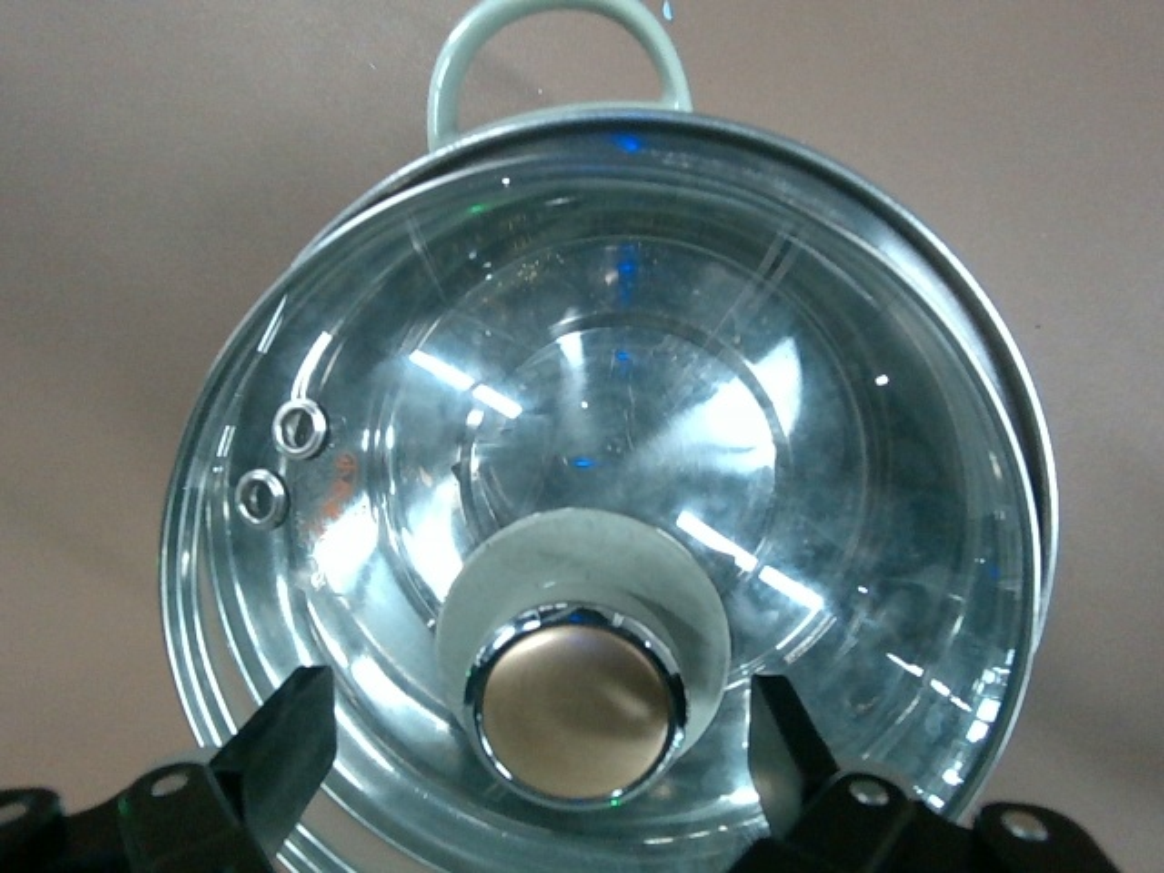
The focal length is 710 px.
(1) What distance separates the coppery knob at (579, 701) from the camera, in cm? Roughly is fine.
Solution: Approximately 13cm
(2) would the coppery knob at (579, 701) be more than 2cm across
Solution: Yes
